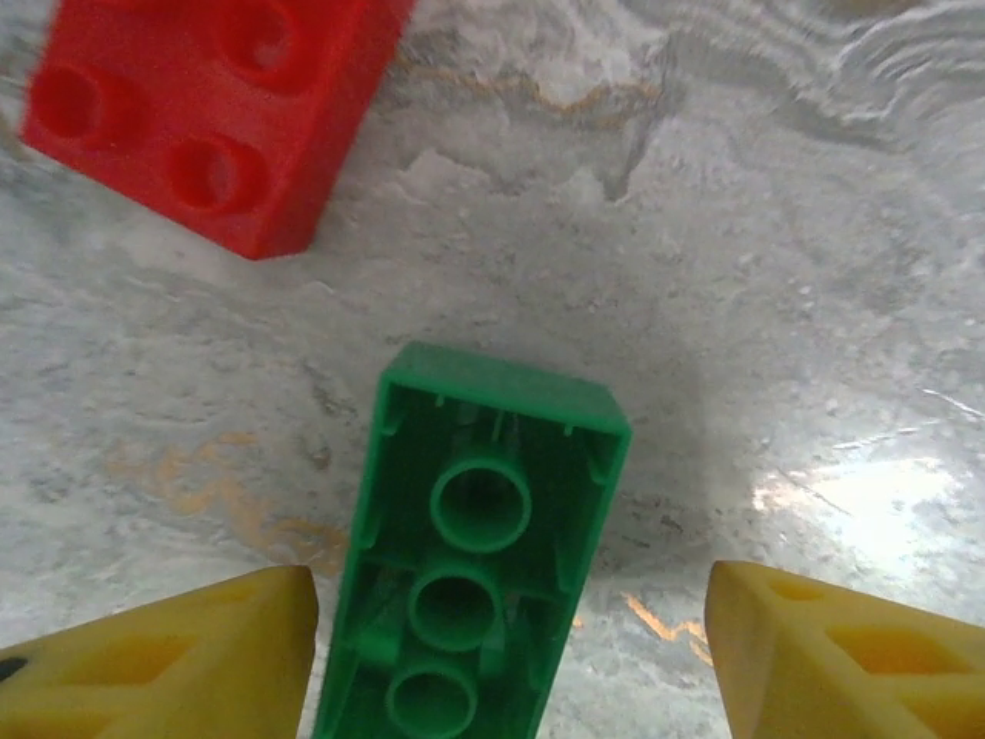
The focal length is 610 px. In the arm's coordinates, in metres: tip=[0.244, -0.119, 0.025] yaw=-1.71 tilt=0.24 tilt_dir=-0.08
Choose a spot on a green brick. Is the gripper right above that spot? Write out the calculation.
Green brick: pixel (485, 541)
Where the gripper would land: (508, 597)
Gap right in the image ≈ -0.003 m
Gap up in the image ≈ 0.015 m
Image right, in the arm's axes = (cos(yaw), sin(yaw)) = (cos(-1.71), sin(-1.71)) = (-0.139, -0.990)
Image up, in the arm's axes = (-sin(yaw), cos(yaw)) = (0.990, -0.139)
Move = gap right × image right + gap up × image up = -0.003 × (-0.139, -0.990) + 0.015 × (0.990, -0.139) = (0.015, 0.001) m
New position = tip + move = (0.244, -0.119) + (0.015, 0.001) = (0.259, -0.118) m
Distance to move = √(0.015² + 0.001²) = 0.015 m
Lined up (within 0.02 m)? 0.015 < 0.02, so yes
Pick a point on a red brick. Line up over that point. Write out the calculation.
Red brick: pixel (216, 110)
Where the gripper would land: (508, 597)
Gap right in the image ≈ -0.034 m
Gap up in the image ≈ 0.069 m
Image right, in the arm's axes = (cos(yaw), sin(yaw)) = (cos(-1.71), sin(-1.71)) = (-0.139, -0.990)
Image up, in the arm's axes = (-sin(yaw), cos(yaw)) = (0.990, -0.139)
Move = gap right × image right + gap up × image up = -0.034 × (-0.139, -0.990) + 0.069 × (0.990, -0.139) = (0.073, 0.024) m
New position = tip + move = (0.244, -0.119) + (0.073, 0.024) = (0.317, -0.095) m
Distance to move = √(0.073² + 0.024²) = 0.077 m
Lined up already (within 0.02 m)? 0.077 ≥ 0.02, so no
